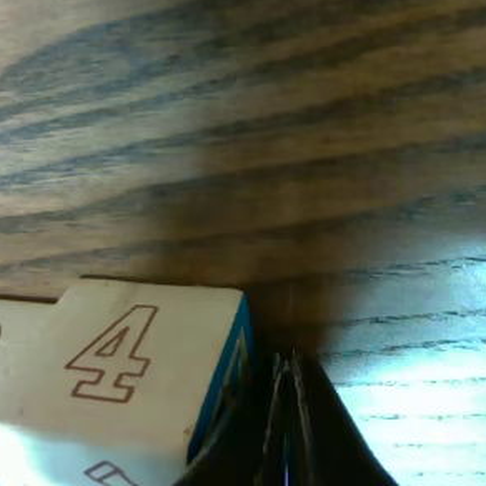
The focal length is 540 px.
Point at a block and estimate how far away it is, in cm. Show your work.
Position in the image: (99, 416)
Opposite edges: (4, 382), (238, 382)
Size in pixels = 238 - 4 = 234 px
Real size ≈ 3.4 cm
Distance = focal length × real size / size in pixels = 540 × 3.4 / 234 = 7.8 cm
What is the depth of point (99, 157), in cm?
8.0
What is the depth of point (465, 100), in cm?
6.6
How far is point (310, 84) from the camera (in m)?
0.069
